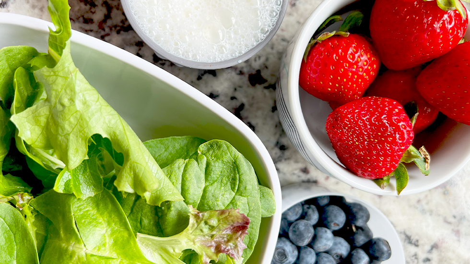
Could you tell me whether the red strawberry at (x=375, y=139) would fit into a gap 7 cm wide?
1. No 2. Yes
2
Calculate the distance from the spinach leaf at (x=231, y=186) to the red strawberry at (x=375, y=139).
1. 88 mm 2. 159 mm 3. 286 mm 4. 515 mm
1
